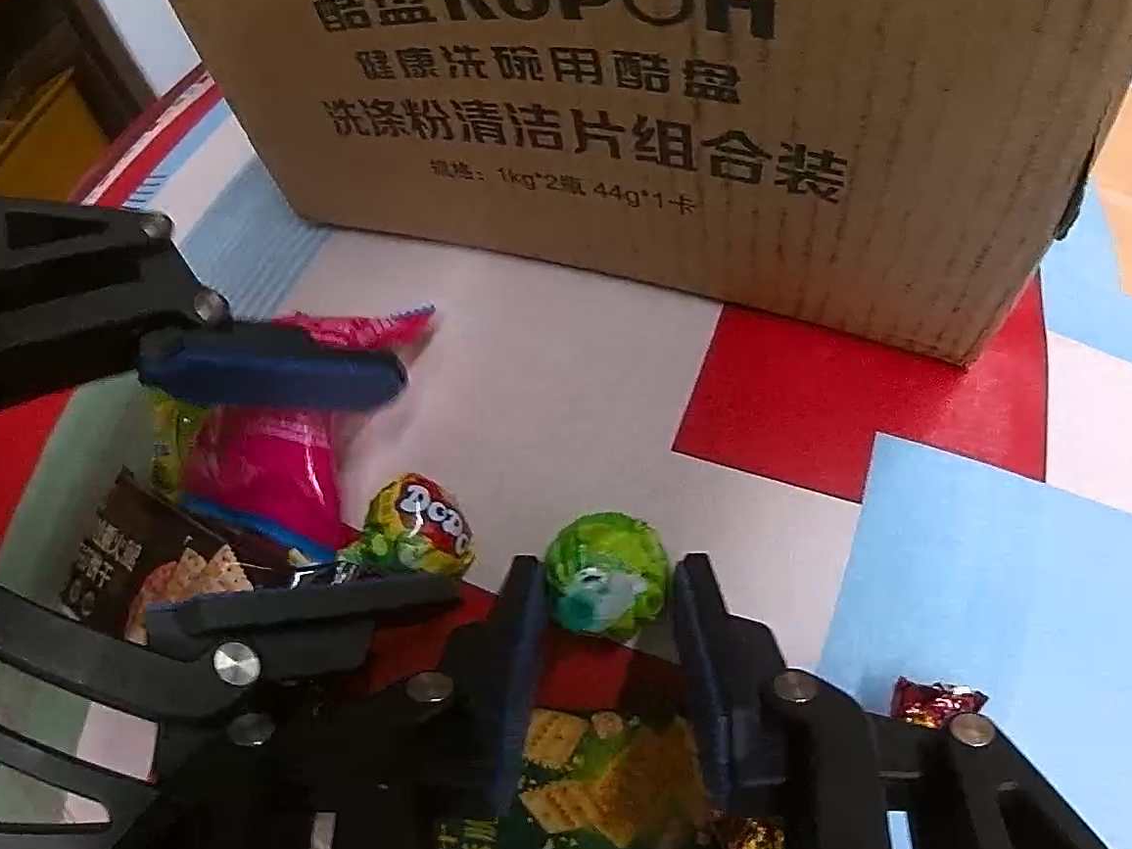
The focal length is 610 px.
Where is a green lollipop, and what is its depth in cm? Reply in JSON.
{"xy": [608, 586], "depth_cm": 10.5}
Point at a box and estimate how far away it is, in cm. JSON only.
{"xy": [699, 30], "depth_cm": 8.7}
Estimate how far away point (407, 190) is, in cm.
16.0
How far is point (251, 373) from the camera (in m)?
0.106
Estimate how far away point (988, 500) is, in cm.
12.4
